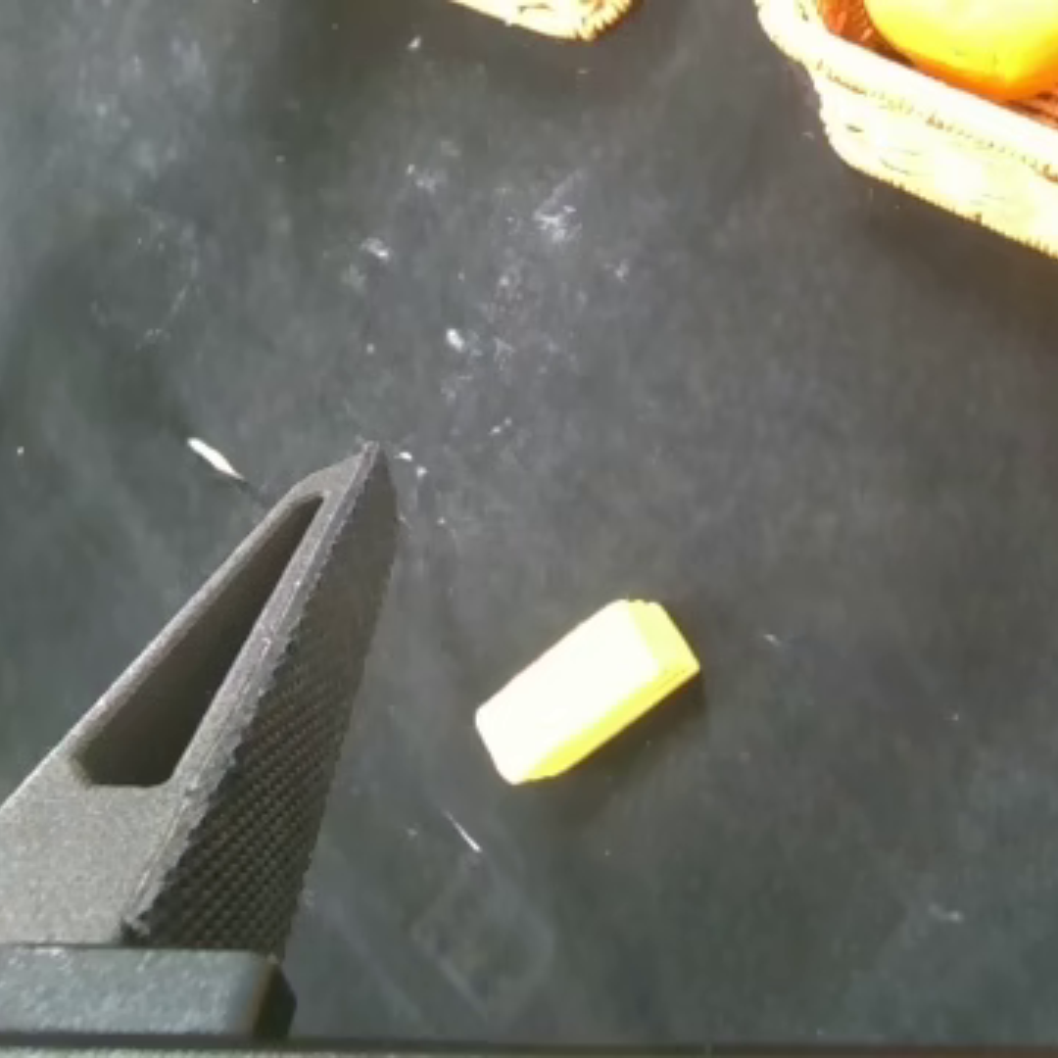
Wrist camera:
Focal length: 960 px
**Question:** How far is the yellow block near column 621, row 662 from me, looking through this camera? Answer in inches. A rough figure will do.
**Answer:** 12 in, roughly.

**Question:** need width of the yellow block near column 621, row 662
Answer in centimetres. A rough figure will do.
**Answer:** That'd be about 3 cm.

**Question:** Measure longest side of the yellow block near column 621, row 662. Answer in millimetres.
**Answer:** 71 mm, roughly.

